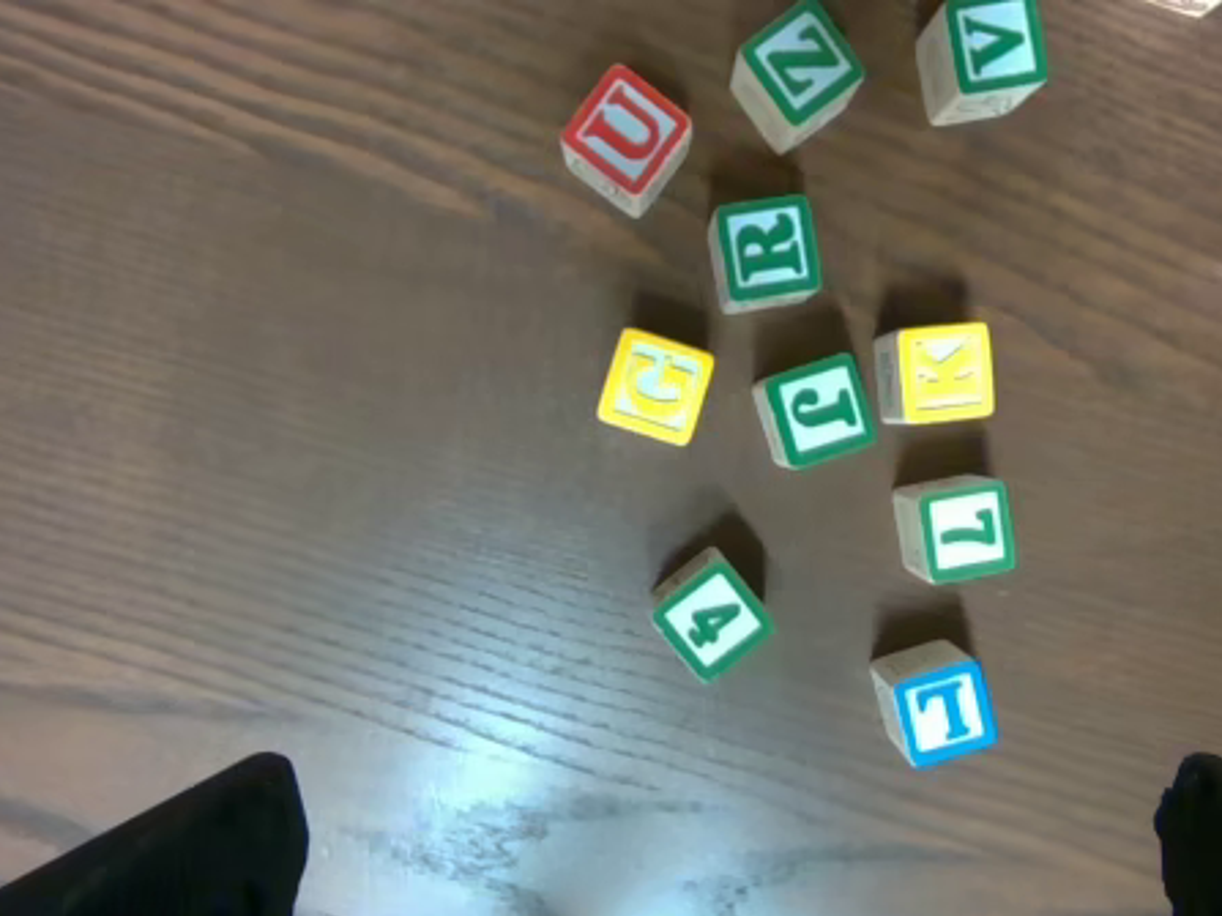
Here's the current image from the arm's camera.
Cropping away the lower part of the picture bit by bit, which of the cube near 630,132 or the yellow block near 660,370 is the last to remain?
the cube

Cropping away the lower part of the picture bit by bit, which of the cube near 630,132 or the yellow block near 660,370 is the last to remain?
the cube

